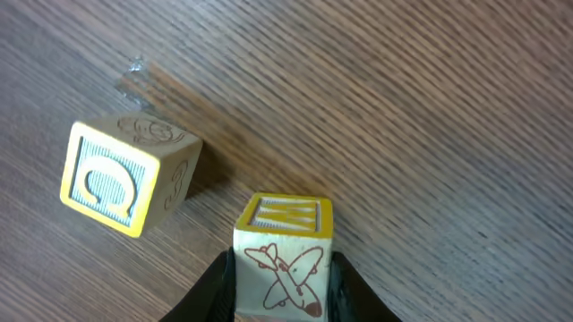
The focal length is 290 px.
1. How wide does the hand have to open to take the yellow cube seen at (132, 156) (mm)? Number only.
41
